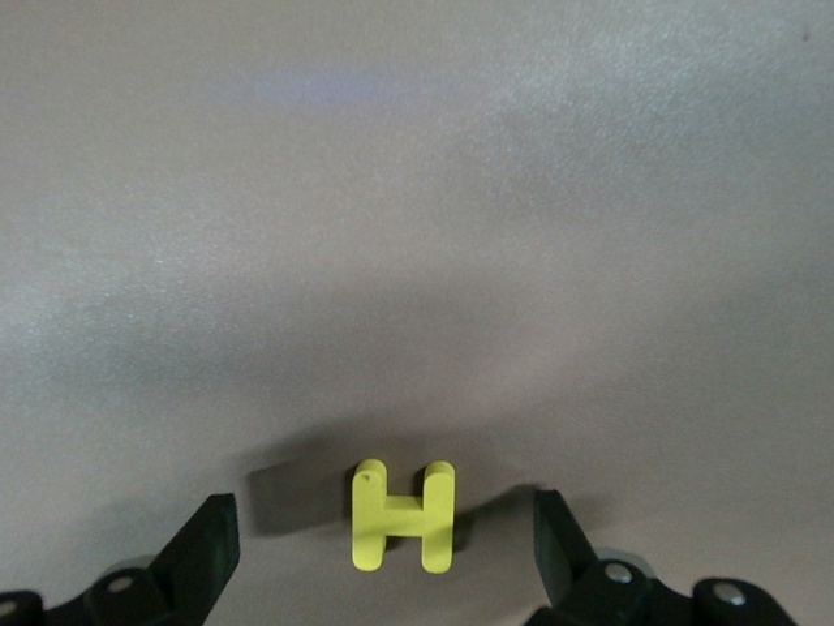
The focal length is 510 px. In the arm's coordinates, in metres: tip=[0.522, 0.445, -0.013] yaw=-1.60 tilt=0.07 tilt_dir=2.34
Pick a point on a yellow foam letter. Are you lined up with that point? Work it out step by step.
Yellow foam letter: at (383, 515)
Where the gripper would land: (386, 498)
Offset right in the picture ≈ 0.002 m
Offset up in the picture ≈ 0.005 m, after correcting for the viewing angle (in raw pixels, the point is below the landing spot)
Picture right, in the arm's axes = (cos(yaw), sin(yaw)) = (cos(-1.60), sin(-1.60)) = (-0.029, -1.000)
Picture up, in the arm's axes = (-sin(yaw), cos(yaw)) = (1.000, -0.029)
Move = offset right × picture right + offset up × picture up = 0.002 × (-0.029, -1.000) + 0.005 × (1.000, -0.029) = (0.005, -0.002) m
Target = tip + move = (0.522, 0.445) + (0.005, -0.002) = (0.527, 0.443) m
Distance to move = √(0.005² + (-0.002)²) = 0.005 m
Lined up (within 0.02 m)? 0.005 < 0.02, so yes
